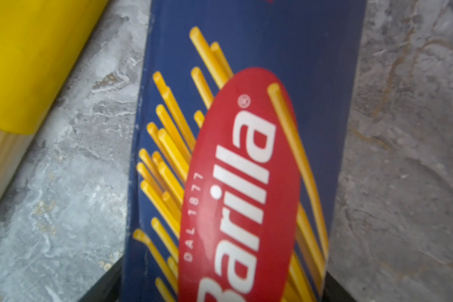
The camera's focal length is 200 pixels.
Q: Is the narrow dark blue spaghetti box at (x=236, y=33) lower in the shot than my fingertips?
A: no
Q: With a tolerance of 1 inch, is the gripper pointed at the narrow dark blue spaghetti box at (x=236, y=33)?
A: no
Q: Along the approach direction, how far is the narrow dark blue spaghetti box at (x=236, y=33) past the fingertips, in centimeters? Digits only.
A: 0.7
